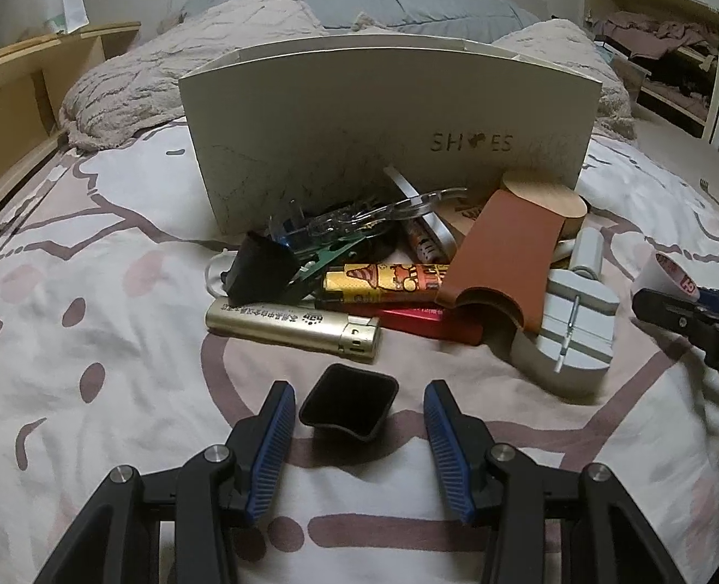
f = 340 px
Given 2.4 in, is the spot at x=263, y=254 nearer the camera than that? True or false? False.
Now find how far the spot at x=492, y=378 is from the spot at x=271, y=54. 16.5 in.
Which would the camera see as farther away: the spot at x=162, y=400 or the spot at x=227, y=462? The spot at x=162, y=400.
